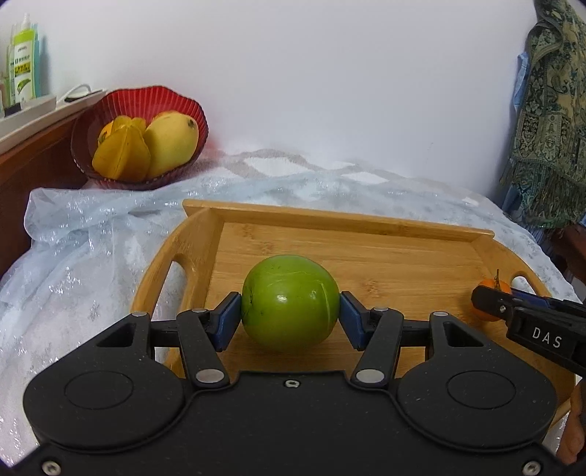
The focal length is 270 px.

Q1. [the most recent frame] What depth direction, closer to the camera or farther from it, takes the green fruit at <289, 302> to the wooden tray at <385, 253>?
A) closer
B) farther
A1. B) farther

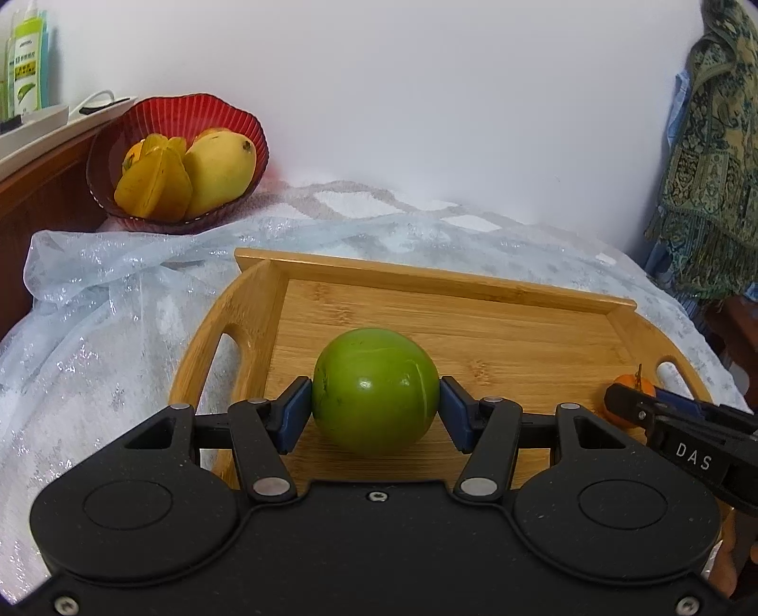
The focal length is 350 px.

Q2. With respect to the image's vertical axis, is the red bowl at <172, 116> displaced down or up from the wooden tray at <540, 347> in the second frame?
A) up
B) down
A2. A) up

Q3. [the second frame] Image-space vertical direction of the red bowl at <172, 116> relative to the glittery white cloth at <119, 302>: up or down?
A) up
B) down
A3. A) up

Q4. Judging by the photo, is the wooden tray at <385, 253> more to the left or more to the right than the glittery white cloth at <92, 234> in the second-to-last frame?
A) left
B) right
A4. B) right

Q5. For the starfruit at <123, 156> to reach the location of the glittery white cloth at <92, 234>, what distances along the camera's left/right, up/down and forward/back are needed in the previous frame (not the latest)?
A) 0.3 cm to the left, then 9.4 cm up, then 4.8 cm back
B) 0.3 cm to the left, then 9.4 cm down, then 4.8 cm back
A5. B) 0.3 cm to the left, then 9.4 cm down, then 4.8 cm back

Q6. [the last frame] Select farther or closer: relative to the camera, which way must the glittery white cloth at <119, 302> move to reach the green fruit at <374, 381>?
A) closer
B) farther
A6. A) closer

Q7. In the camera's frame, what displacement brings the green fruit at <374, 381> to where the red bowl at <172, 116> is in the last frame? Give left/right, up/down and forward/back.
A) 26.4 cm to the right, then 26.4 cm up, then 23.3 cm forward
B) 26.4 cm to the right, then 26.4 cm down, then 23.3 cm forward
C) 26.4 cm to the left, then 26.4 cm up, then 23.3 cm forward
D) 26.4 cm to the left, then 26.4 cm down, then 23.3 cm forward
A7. C) 26.4 cm to the left, then 26.4 cm up, then 23.3 cm forward

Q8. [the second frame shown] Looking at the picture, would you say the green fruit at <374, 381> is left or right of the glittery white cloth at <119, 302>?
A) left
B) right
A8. B) right

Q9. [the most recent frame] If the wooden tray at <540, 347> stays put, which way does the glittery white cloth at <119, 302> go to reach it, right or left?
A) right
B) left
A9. A) right

